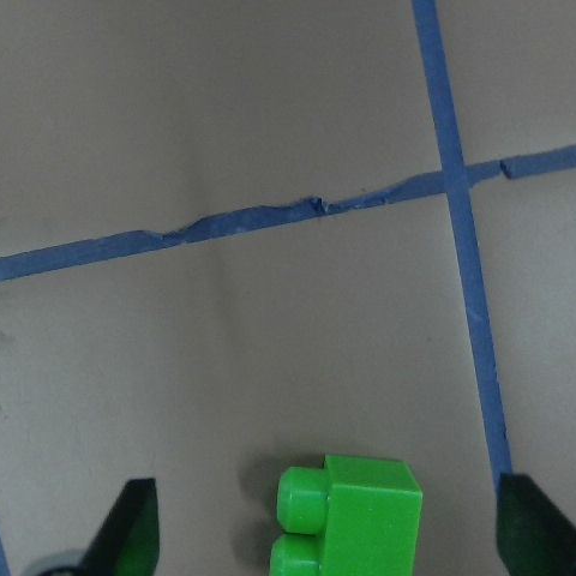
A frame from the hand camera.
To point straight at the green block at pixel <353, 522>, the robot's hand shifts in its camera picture down.
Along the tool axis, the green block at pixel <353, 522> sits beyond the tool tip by 6.2 centimetres.
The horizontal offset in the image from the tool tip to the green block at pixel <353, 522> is 1.7 centimetres to the right.
